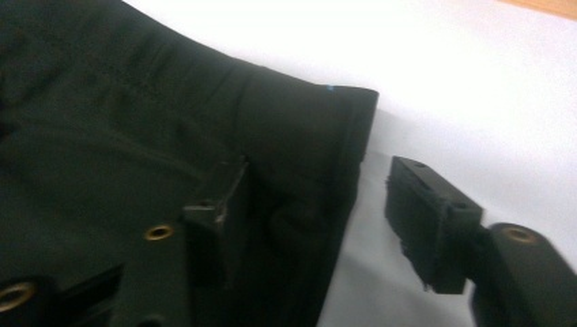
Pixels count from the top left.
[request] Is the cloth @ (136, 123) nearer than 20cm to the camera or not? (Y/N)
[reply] Y
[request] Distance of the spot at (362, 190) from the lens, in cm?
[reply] 9.5cm
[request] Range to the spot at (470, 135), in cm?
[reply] 11.9cm
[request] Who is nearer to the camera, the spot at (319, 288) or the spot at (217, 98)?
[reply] the spot at (319, 288)
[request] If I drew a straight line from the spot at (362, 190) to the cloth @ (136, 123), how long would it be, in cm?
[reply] 9.6cm
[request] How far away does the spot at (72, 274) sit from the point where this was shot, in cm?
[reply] 9.5cm
